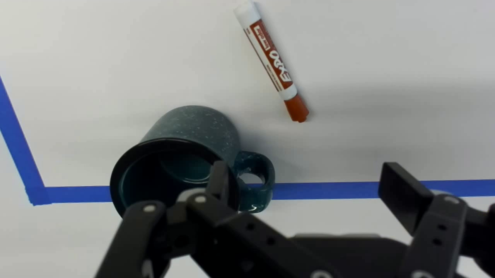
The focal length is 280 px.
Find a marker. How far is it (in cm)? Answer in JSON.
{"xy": [272, 60], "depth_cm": 25.2}
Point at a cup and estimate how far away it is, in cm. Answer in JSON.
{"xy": [201, 125], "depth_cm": 23.8}
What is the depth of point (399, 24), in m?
0.25
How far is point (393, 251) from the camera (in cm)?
9.0
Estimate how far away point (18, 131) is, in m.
0.30
